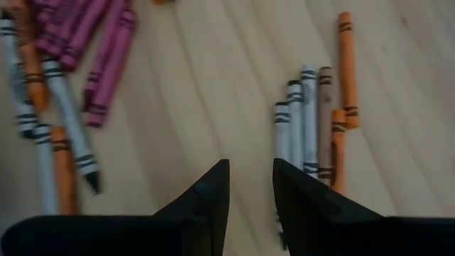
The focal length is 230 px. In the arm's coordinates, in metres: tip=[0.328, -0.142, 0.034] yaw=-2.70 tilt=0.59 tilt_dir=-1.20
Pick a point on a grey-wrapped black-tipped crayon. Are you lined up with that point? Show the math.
Grey-wrapped black-tipped crayon: pixel (25, 114)
Going straight down, the gripper lands at: (243, 172)
Gap right in the image ≈ -0.134 m
Gap up in the image ≈ 0.034 m
Image right, in the arm's axes = (cos(yaw), sin(yaw)) = (cos(-2.70), sin(-2.70)) = (-0.904, -0.427)
Image up, in the arm's axes = (-sin(yaw), cos(yaw)) = (0.427, -0.904)
Move = gap right × image right + gap up × image up = -0.134 × (-0.904, -0.427) + 0.034 × (0.427, -0.904) = (0.136, 0.026) m
Goal = tip + move = (0.328, -0.142) + (0.136, 0.026) = (0.464, -0.116) m
Length of the move = √(0.136² + 0.026²) = 0.138 m
Lined up (within 0.02 m)? 0.138 ≥ 0.02, so no
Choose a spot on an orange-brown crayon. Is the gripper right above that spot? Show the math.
Orange-brown crayon: pixel (64, 163)
Going straight down, the gripper lands at: (243, 172)
Gap right in the image ≈ -0.107 m
Gap up in the image ≈ 0.005 m
Image right, in the arm's axes = (cos(yaw), sin(yaw)) = (cos(-2.70), sin(-2.70)) = (-0.904, -0.427)
Image up, in the arm's axes = (-sin(yaw), cos(yaw)) = (0.427, -0.904)
Move = gap right × image right + gap up × image up = -0.107 × (-0.904, -0.427) + 0.005 × (0.427, -0.904) = (0.099, 0.041) m
Goal = tip + move = (0.328, -0.142) + (0.099, 0.041) = (0.427, -0.101) m
Length of the move = √(0.099² + 0.041²) = 0.107 m
Lined up (within 0.02 m)? 0.107 ≥ 0.02, so no
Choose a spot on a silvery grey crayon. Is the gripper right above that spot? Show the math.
Silvery grey crayon: pixel (57, 82)
Going straight down, the gripper lands at: (243, 172)
Gap right in the image ≈ -0.118 m
Gap up in the image ≈ 0.055 m
Image right, in the arm's axes = (cos(yaw), sin(yaw)) = (cos(-2.70), sin(-2.70)) = (-0.904, -0.427)
Image up, in the arm's axes = (-sin(yaw), cos(yaw)) = (0.427, -0.904)
Move = gap right × image right + gap up × image up = -0.118 × (-0.904, -0.427) + 0.055 × (0.427, -0.904) = (0.130, 0.001) m
Goal = tip + move = (0.328, -0.142) + (0.130, 0.001) = (0.458, -0.141) m
Length of the move = √(0.130² + 0.001²) = 0.130 m
Lined up (within 0.02 m)? 0.130 ≥ 0.02, so no
